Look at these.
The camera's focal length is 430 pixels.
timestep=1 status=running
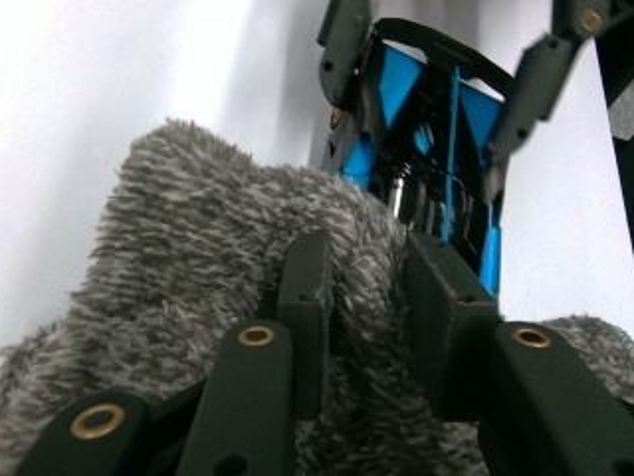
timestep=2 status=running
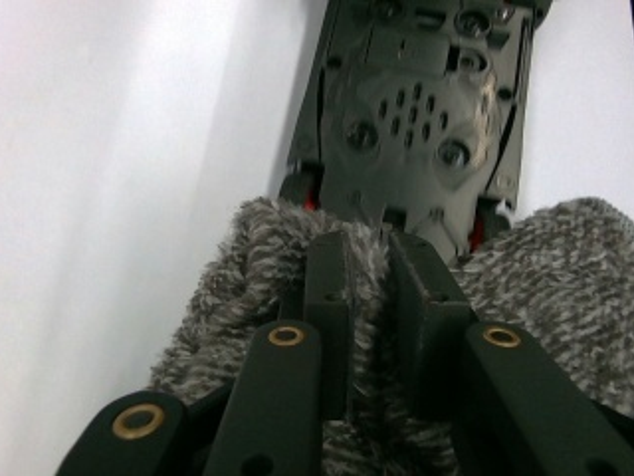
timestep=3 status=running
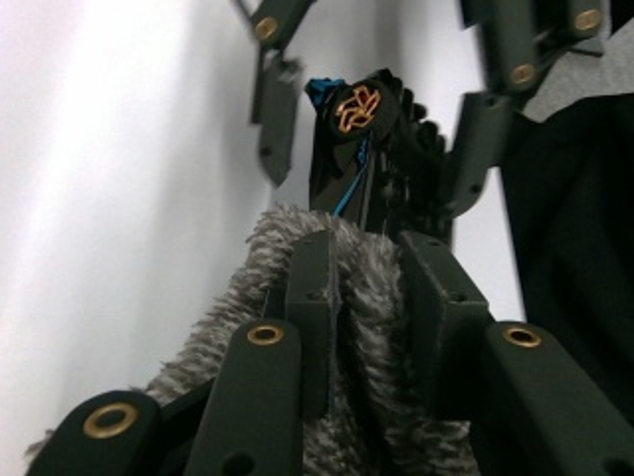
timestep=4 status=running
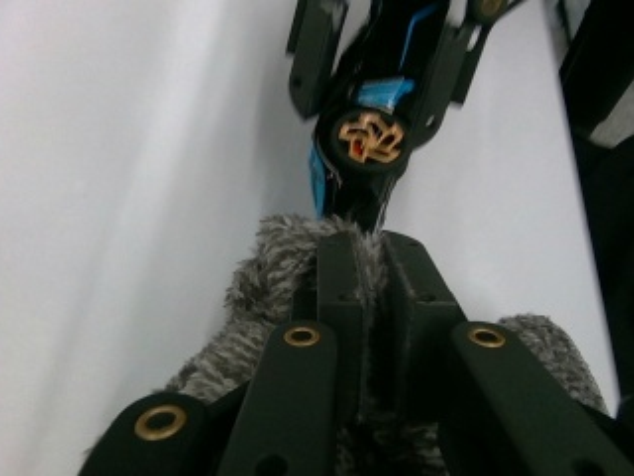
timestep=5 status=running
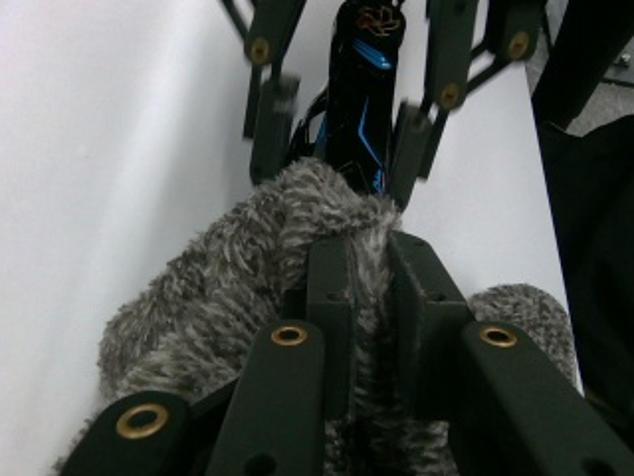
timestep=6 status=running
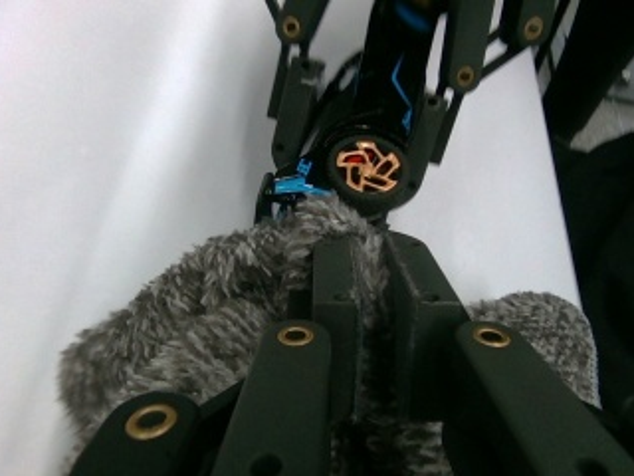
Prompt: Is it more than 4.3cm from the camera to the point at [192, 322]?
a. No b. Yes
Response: b.

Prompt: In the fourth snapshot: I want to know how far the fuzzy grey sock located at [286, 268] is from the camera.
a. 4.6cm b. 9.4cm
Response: b.

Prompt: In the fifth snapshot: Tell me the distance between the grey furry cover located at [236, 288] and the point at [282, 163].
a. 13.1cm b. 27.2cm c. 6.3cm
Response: c.

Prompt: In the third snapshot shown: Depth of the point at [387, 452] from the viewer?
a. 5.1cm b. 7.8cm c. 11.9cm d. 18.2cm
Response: b.

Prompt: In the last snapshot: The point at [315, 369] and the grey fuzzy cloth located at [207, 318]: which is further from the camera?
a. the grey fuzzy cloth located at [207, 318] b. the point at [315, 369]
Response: a.

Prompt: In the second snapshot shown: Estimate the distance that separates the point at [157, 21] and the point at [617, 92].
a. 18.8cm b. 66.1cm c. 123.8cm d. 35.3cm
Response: a.

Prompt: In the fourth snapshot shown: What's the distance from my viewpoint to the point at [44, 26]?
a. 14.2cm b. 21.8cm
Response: b.

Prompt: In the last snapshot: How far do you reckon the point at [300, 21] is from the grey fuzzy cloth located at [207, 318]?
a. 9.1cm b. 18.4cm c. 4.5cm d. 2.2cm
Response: a.

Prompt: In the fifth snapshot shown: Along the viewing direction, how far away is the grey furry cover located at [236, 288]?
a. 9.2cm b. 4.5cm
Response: a.

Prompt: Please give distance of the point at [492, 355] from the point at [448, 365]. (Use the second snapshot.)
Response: 1.1cm.

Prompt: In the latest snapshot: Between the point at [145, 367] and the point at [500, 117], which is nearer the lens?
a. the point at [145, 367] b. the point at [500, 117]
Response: a.

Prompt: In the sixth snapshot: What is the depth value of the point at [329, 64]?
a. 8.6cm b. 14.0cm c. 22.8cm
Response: c.

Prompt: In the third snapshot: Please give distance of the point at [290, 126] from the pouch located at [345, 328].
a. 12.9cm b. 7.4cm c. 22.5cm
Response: b.

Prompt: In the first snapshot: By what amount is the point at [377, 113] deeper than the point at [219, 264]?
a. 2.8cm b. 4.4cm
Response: b.

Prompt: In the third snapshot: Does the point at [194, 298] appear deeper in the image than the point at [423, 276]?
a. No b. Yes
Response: b.

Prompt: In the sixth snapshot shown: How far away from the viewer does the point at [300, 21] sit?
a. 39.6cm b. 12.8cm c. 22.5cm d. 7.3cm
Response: b.

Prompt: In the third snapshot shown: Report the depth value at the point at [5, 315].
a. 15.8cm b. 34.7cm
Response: a.

